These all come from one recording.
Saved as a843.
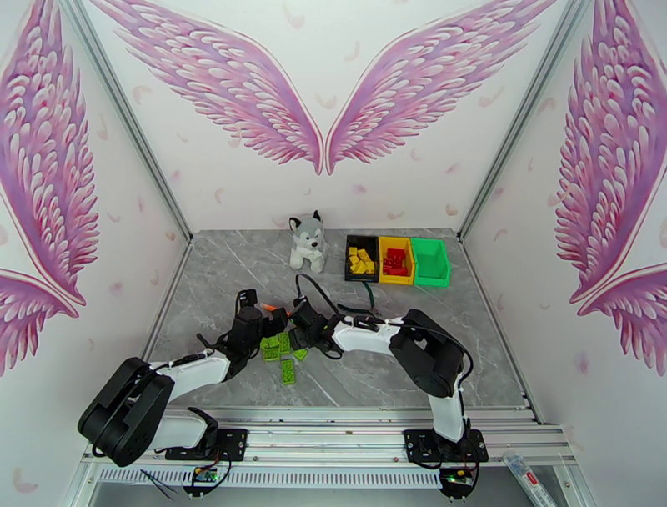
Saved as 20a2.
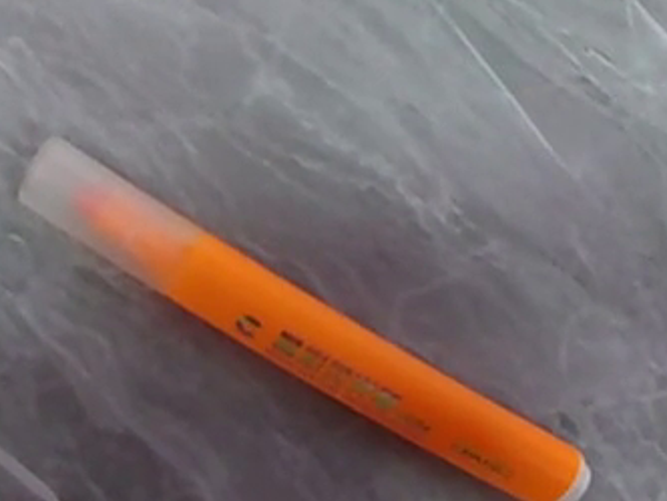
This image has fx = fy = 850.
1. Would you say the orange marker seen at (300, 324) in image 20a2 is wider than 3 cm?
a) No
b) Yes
a
